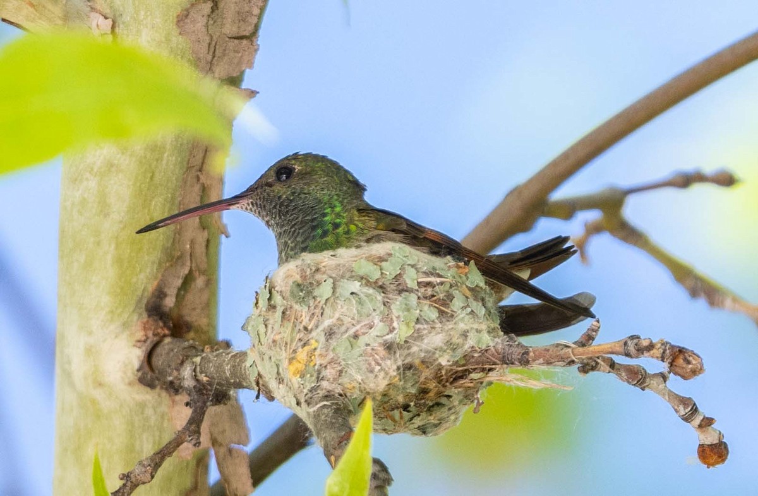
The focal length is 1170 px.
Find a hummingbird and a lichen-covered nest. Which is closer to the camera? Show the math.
Hummingbird: pixel (352, 220), depth ~ 23.0 cm
Lichen-covered nest: pixel (375, 336), depth ~ 18.7 cm
Comparison: 18.7 < 23.0
Closer to the camera: lichen-covered nest
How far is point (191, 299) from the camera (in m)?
0.209
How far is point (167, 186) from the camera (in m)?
0.204
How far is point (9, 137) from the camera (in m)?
0.094
